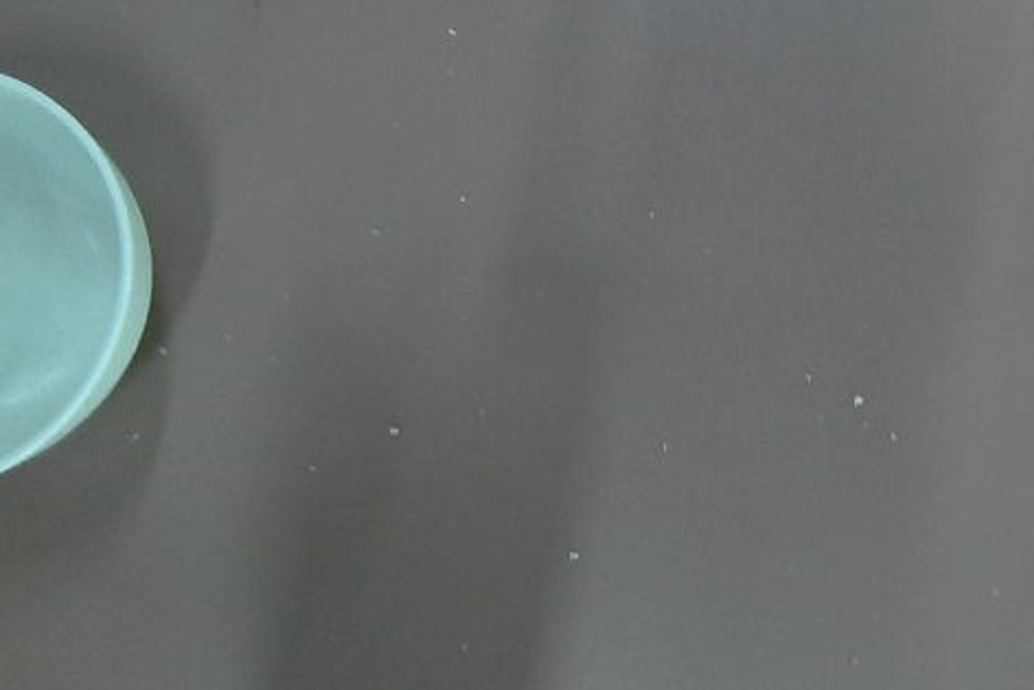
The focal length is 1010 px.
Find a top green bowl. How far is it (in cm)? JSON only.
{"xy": [47, 237], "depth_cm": 36.6}
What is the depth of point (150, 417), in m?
0.36
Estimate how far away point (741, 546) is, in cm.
35.7
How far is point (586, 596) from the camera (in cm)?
35.4
